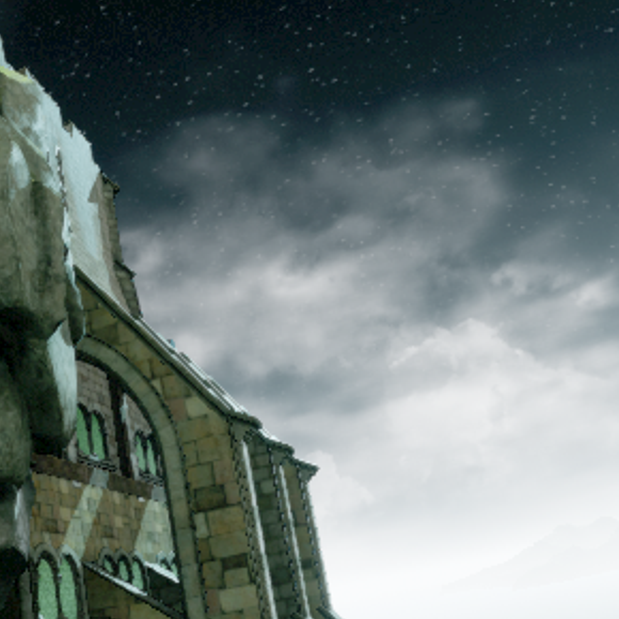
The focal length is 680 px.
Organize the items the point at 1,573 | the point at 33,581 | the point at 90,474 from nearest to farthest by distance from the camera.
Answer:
the point at 1,573
the point at 33,581
the point at 90,474

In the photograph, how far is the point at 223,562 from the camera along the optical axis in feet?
55.6

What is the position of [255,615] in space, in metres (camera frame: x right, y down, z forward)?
(-1.42, 7.88, 16.27)

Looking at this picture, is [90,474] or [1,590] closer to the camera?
[1,590]

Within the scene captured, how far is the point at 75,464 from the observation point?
19.1 m

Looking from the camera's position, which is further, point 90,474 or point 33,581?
point 90,474

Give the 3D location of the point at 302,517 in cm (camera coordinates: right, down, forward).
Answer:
(-33, 814, 2540)

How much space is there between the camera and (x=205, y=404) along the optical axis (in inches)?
733

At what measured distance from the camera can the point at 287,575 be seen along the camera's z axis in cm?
2052

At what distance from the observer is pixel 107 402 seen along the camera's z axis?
2362cm

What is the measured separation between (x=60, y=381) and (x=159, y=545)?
1192 centimetres

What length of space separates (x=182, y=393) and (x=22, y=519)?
681 cm

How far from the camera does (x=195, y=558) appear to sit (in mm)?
17081

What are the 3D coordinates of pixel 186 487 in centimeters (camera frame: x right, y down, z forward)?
(-337, 489, 1783)

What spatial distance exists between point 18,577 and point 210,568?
500 centimetres

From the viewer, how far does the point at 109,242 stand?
31.1 meters

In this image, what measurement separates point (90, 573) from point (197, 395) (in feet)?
18.8

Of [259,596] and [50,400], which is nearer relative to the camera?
[50,400]

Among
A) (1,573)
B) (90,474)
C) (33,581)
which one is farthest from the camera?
(90,474)

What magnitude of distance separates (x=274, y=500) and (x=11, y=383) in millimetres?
10921

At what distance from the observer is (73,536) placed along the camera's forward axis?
1779 cm

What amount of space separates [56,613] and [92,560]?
2.44m

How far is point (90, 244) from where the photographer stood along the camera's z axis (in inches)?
1139
